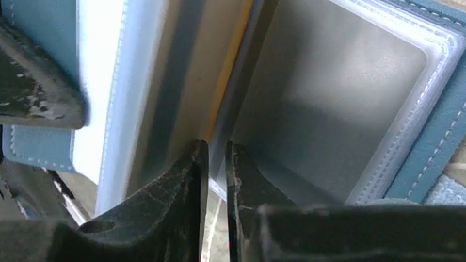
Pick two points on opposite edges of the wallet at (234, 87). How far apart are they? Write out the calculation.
Actual size: about 13.8 cm
Opposite edges: (16, 28), (456, 148)
Size in the image = sqrt((456 - 16)^2 + (148 - 28)^2) = 456 px
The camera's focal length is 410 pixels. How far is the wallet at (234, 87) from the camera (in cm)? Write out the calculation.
Distance from the camera = focal length * actual size / size in the image = 410 * 13.8 / 456 = 12.4 cm
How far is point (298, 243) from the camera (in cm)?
3.3
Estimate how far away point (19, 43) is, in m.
0.129
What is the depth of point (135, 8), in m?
0.104
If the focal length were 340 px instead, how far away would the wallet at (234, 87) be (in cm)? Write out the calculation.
Distance from the camera = focal length * actual size / size in the image = 340 * 13.8 / 456 = 10.3 cm
